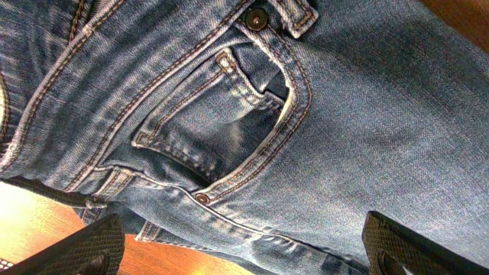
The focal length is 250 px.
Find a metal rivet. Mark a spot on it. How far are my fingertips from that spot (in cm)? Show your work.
Where the fingertips would meet: at (242, 226), depth ≈ 9.5 cm
Metal rivet: at (257, 20), depth ≈ 14.6 cm
Ahead = object depth - fingertip depth = 14.6 - 9.5 = 5.1 cm
Right of the fingertips ≈ 0.8 cm
Down from the fingertips ≈ -10.3 cm
Distance = √(ahead² + right² + down²) = √(5.1² + 0.8² + (-10.3)²) = 11.5 cm
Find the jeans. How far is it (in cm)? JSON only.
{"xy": [228, 132], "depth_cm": 19.0}
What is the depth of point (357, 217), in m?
0.19
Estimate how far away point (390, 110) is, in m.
0.16
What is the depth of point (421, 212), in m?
0.18
